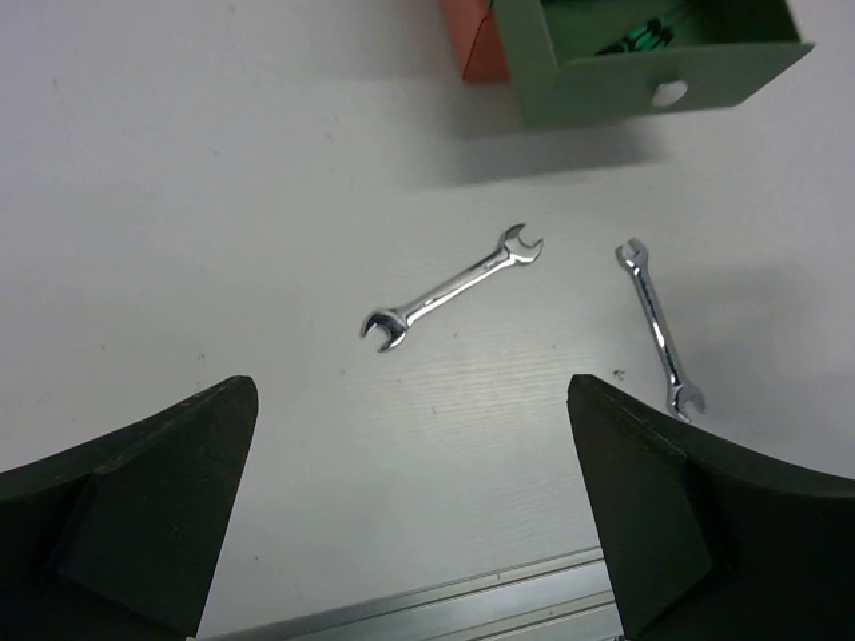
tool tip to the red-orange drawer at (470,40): 13 in
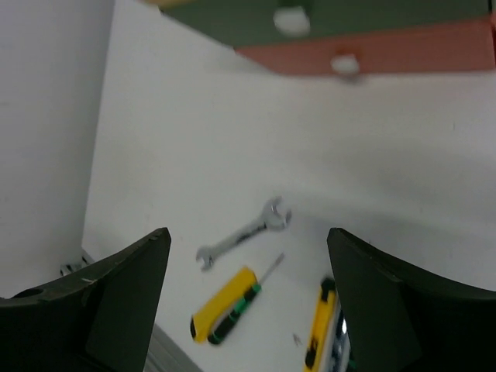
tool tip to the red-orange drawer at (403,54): 6 in
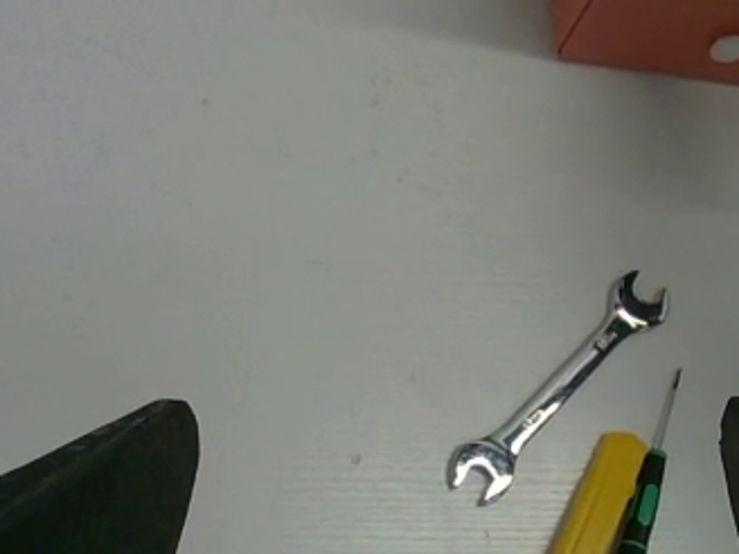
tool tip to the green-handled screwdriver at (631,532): 11 in
